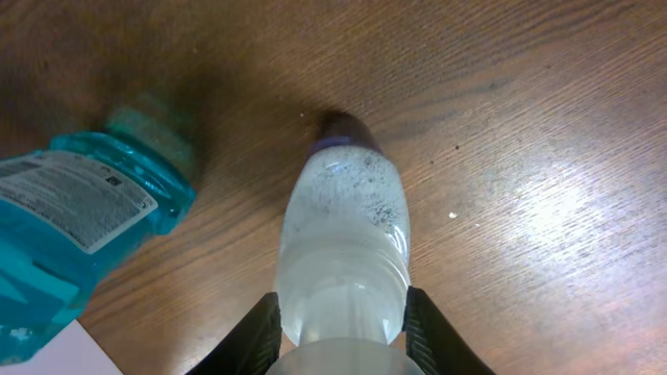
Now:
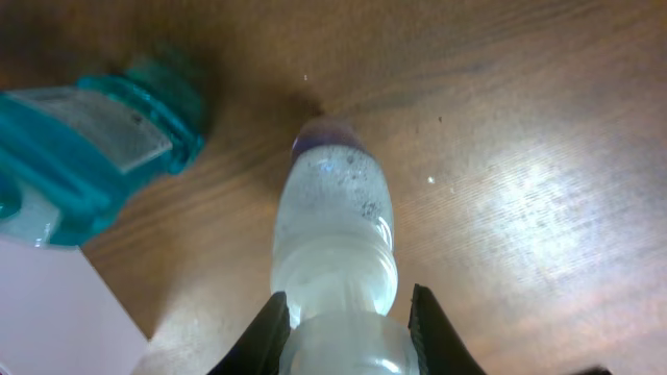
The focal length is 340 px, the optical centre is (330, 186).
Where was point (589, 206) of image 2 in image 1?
[640, 230]
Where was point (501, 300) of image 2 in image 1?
[545, 342]
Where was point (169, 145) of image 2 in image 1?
[154, 204]
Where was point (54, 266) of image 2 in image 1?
hidden
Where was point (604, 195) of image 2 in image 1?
[658, 216]
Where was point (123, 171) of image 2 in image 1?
[92, 250]
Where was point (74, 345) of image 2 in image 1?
out of view
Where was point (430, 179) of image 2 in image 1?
[452, 214]
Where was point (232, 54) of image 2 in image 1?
[220, 96]
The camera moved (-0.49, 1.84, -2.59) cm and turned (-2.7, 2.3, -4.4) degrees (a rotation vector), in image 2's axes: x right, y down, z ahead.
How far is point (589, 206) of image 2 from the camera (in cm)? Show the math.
Same point in image 1: (640, 230)
Lens distortion: small
With the camera's turn undone = (640, 230) rotated by (2.7, -2.3, 4.4) degrees = (611, 235)
Shift in y = 235 - 206 = 29 px
Pixels from centre = 235 - 186 = 49 px
Depth = (focal length · move down - pixels from centre · move ahead) / shift = (340 · 1.84 - 49 · (-2.59)) / 29 = (625.6 - (-126.91)) / 29 = 752.51 / 29 = 25.9 cm
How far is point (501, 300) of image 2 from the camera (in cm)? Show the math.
Same point in image 1: (545, 342)
Lens distortion: small
With the camera's turn undone = (545, 342) rotated by (2.7, -2.3, 4.4) degrees = (511, 334)
Shift in y = 334 - 300 = 34 px
Pixels from centre = 334 - 186 = 148 px
Depth = (focal length · move down - pixels from centre · move ahead) / shift = (340 · 1.84 - 148 · (-2.59)) / 34 = (625.6 - (-383.32)) / 34 = 1008.92 / 34 = 29.7 cm
